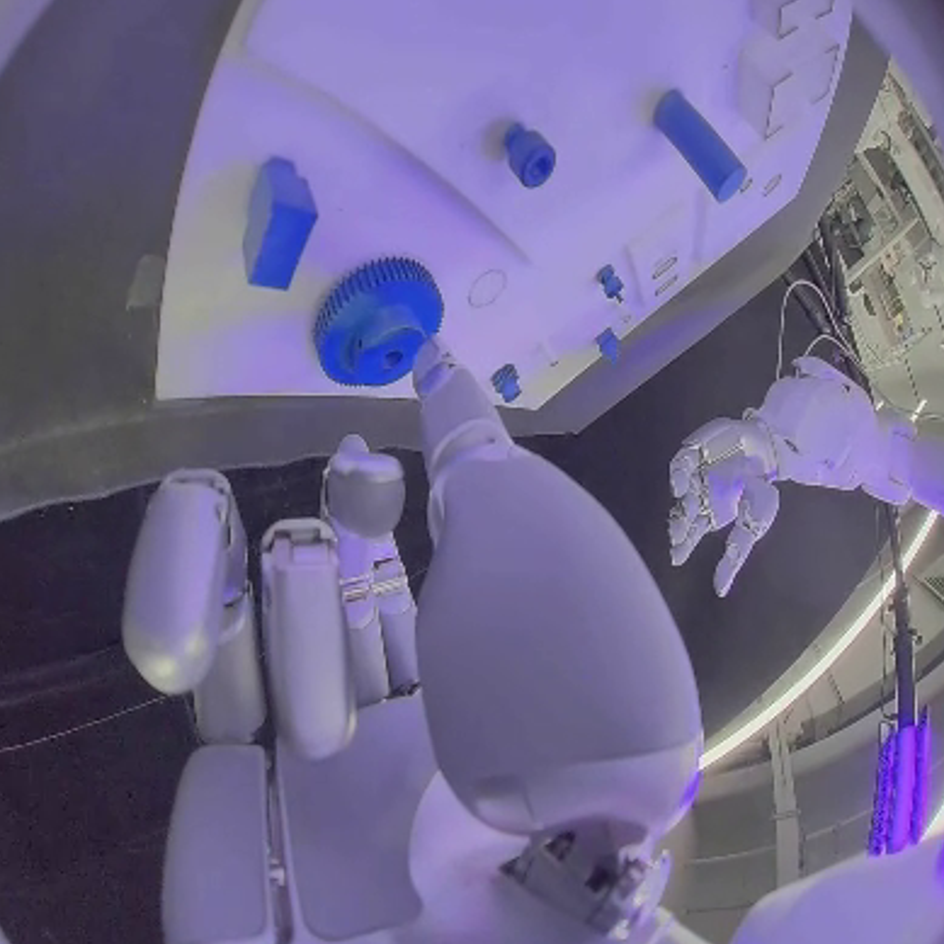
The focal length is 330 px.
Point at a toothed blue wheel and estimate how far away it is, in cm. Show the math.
Pixel: (370, 331)
Edge pixels: (336, 379), (418, 262)
Size in pixels = √((418 - 336)² + (379 - 262)²) = 143 px
Physical size ≈ 5.5 cm
Depth = focal length · physical size / size in pixels = 330 · 5.5 / 143 = 12.7 cm
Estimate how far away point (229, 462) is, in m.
0.180
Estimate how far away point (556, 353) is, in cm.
28.4
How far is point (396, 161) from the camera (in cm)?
8.2
